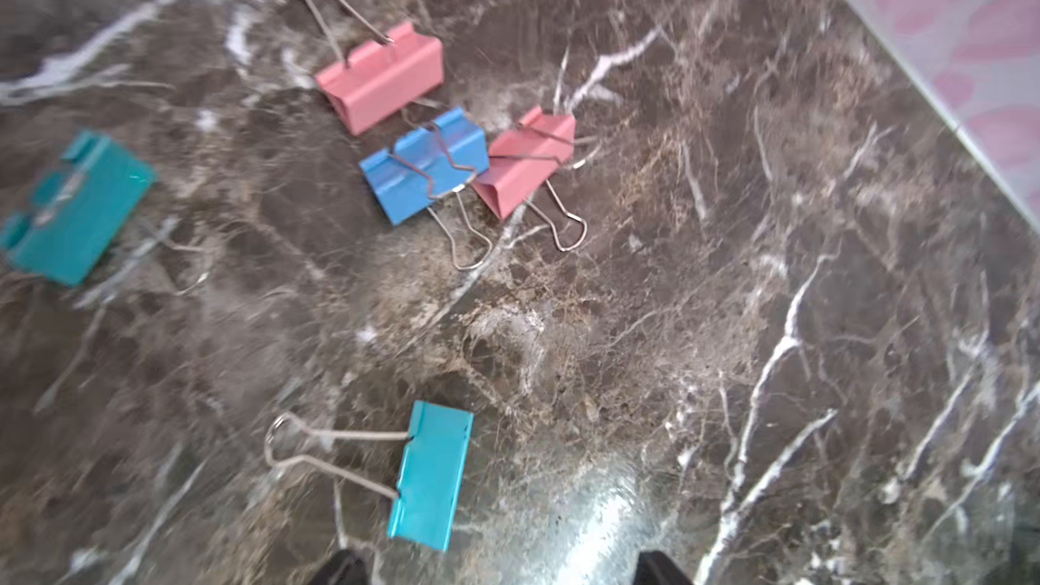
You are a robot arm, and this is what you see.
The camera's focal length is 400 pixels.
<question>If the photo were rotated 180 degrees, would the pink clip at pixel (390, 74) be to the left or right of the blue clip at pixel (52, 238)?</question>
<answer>left</answer>
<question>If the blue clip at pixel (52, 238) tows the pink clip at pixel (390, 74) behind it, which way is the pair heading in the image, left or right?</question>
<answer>left</answer>
